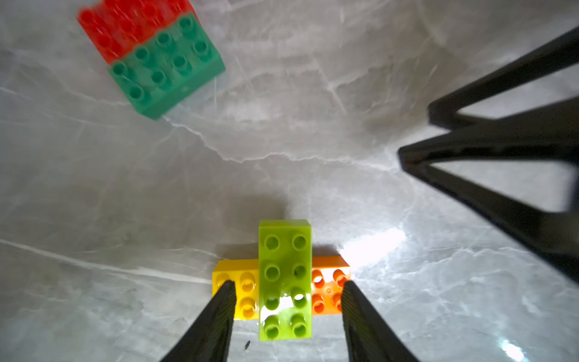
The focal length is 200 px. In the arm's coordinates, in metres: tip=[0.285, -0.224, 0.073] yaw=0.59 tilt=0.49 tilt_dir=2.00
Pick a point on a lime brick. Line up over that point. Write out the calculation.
Lime brick: pixel (285, 272)
Going straight down, the gripper lands at: (284, 271)
Offset right in the image ≈ 0.001 m
Offset up in the image ≈ -0.001 m
Image right, in the arm's axes = (cos(yaw), sin(yaw)) = (cos(0.59), sin(0.59)) = (0.831, 0.556)
Image up, in the arm's axes = (-sin(yaw), cos(yaw)) = (-0.556, 0.831)
Move = offset right * image right + offset up * image up = 0.001 * (0.831, 0.556) + (-0.001) * (-0.556, 0.831) = (0.001, 0.000) m
Goal = tip + move = (0.285, -0.224) + (0.001, 0.000) = (0.286, -0.224) m
Length of the move = sqrt(0.001^2 + 0.000^2) = 0.001 m
Lined up before moving (within 0.02 m)? 0.001 < 0.02, so yes
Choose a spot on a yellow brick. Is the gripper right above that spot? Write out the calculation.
Yellow brick: pixel (247, 291)
Going straight down, the gripper lands at: (284, 271)
Offset right in the image ≈ -0.023 m
Offset up in the image ≈ -0.018 m
Image right, in the arm's axes = (cos(yaw), sin(yaw)) = (cos(0.59), sin(0.59)) = (0.831, 0.556)
Image up, in the arm's axes = (-sin(yaw), cos(yaw)) = (-0.556, 0.831)
Move = offset right * image right + offset up * image up = -0.023 * (0.831, 0.556) + (-0.018) * (-0.556, 0.831) = (-0.009, -0.028) m
Goal = tip + move = (0.285, -0.224) + (-0.009, -0.028) = (0.276, -0.252) m
Length of the move = sqrt((-0.009)^2 + (-0.028)^2) = 0.029 m
Lined up (within 0.02 m)? 0.029 >= 0.02, so no
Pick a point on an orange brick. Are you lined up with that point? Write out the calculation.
Orange brick: pixel (327, 291)
Going straight down, the gripper lands at: (284, 271)
Offset right in the image ≈ 0.032 m
Offset up in the image ≈ -0.023 m
Image right, in the arm's axes = (cos(yaw), sin(yaw)) = (cos(0.59), sin(0.59)) = (0.831, 0.556)
Image up, in the arm's axes = (-sin(yaw), cos(yaw)) = (-0.556, 0.831)
Move = offset right * image right + offset up * image up = 0.032 * (0.831, 0.556) + (-0.023) * (-0.556, 0.831) = (0.039, -0.001) m
Goal = tip + move = (0.285, -0.224) + (0.039, -0.001) = (0.324, -0.225) m
Length of the move = sqrt(0.039^2 + (-0.001)^2) = 0.039 m
Lined up (within 0.02 m)? 0.039 >= 0.02, so no
